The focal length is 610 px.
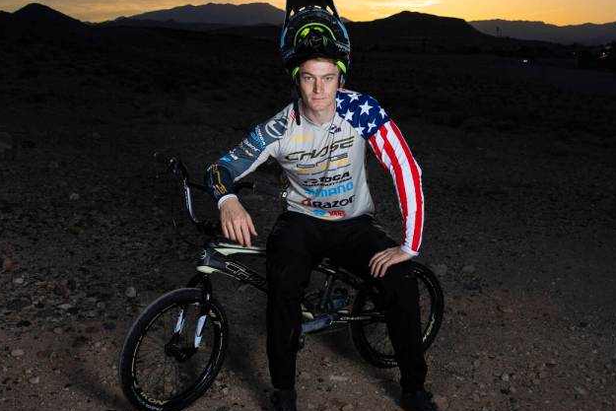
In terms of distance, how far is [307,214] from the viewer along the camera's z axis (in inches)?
154

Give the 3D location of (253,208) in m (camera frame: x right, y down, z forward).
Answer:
(-0.68, 0.04, 7.63)

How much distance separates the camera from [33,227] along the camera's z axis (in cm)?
654

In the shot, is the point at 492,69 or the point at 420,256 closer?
the point at 420,256

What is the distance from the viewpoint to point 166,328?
12.3 feet

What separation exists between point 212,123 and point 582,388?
10.7 meters

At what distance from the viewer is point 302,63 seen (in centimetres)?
350

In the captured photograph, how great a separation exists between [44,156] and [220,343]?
22.2 feet

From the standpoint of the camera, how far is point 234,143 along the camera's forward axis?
1158cm

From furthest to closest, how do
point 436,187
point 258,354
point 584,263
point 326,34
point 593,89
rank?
point 593,89, point 436,187, point 584,263, point 258,354, point 326,34

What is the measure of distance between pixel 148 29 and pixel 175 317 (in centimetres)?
7045

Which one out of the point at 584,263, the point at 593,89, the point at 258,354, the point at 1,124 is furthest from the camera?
the point at 593,89

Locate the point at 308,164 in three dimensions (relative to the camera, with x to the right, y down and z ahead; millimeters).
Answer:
(6, -258, 3793)

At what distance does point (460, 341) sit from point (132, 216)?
4149 millimetres

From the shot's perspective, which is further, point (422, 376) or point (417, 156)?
point (417, 156)

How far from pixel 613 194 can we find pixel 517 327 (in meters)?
5.16

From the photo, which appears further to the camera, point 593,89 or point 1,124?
point 593,89

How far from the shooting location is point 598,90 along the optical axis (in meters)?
26.5

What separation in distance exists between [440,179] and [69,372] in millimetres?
6979

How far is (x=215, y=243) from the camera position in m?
3.47

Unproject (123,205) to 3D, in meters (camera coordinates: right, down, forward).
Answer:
(-2.27, 0.00, 7.49)

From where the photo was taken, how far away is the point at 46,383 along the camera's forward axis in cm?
401

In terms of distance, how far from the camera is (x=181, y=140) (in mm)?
11508
